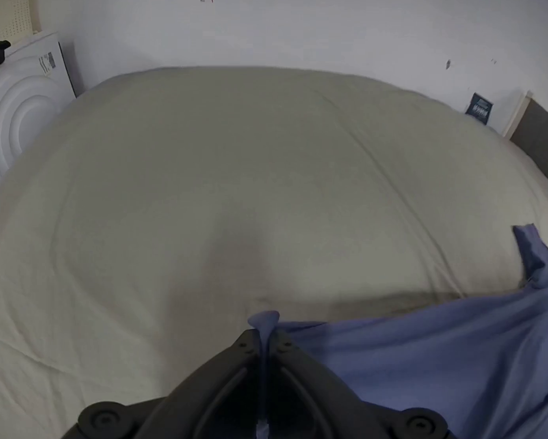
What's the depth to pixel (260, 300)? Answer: 0.171 m
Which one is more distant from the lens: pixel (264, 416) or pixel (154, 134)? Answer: pixel (154, 134)
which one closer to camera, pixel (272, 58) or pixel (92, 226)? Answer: pixel (92, 226)
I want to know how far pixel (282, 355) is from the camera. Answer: 0.079 m
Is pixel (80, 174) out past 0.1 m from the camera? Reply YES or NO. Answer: YES
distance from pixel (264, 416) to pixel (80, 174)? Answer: 0.383 m
